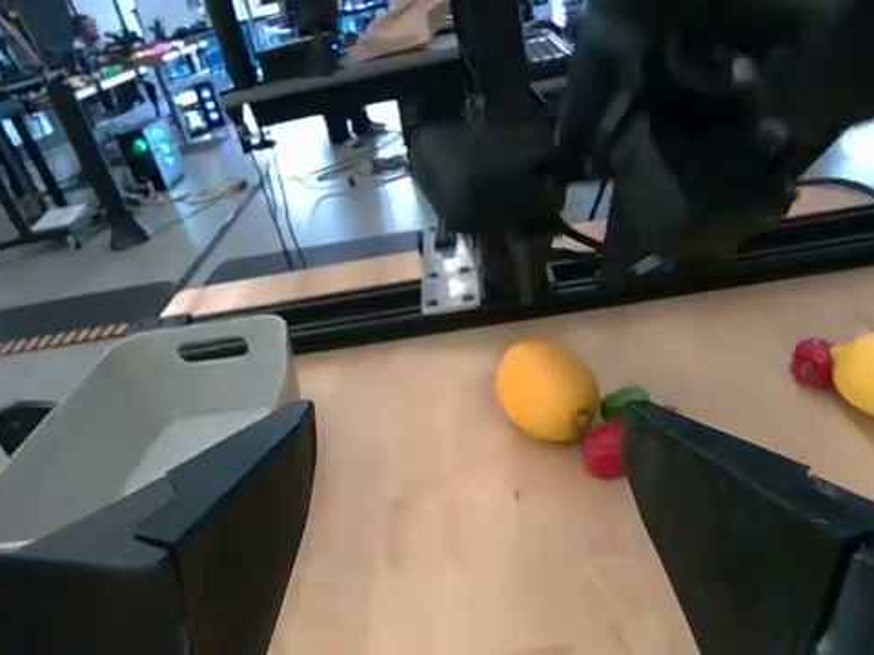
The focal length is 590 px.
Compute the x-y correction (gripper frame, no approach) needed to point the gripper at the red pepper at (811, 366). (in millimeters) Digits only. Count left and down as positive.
(-233, 89)
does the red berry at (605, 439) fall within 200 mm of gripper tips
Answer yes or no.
No.
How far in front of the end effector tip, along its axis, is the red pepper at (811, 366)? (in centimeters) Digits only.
24.2
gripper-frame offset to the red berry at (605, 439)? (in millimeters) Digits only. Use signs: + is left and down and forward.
(-96, 119, 206)
